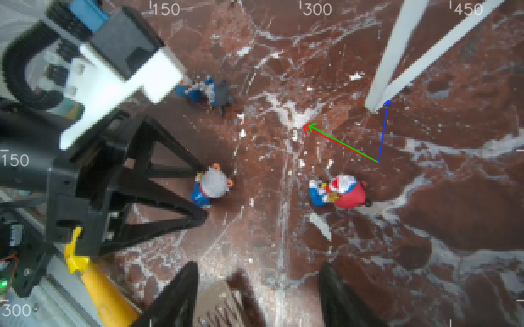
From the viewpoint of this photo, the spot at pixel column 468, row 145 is 6.3 inches away.
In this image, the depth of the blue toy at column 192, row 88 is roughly 10.0 inches.
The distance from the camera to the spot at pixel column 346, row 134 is 7.6 inches.
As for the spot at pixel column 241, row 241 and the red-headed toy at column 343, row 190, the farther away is the spot at pixel column 241, row 241.
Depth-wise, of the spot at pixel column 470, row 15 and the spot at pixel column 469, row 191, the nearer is the spot at pixel column 469, row 191.
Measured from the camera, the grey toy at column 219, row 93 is 9.2 inches away.
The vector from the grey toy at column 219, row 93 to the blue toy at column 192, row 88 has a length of 1.9 inches.
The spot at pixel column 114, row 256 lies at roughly 9.6 inches from the camera.
